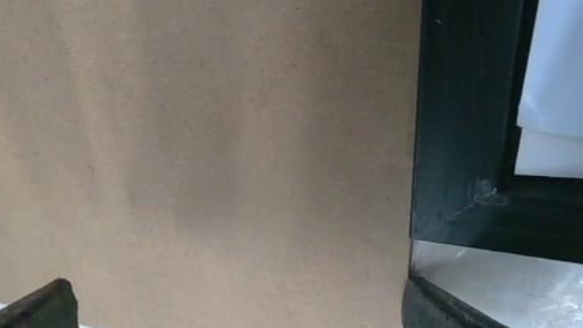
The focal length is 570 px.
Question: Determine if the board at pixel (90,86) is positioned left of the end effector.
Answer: Yes.

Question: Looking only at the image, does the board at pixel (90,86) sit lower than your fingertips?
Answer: No.

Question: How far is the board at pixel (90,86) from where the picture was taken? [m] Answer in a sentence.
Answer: Seen from the camera, the board at pixel (90,86) lies at a depth of 0.146 m.

